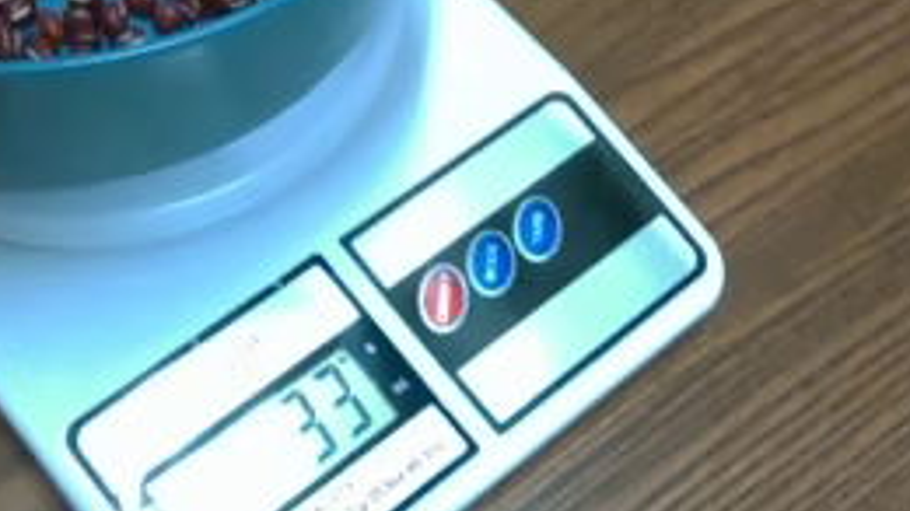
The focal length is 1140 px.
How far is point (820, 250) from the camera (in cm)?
28.3
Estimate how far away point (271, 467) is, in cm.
23.5
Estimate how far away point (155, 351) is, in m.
0.24
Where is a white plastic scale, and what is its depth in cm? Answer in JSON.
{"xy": [281, 337], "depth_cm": 24.2}
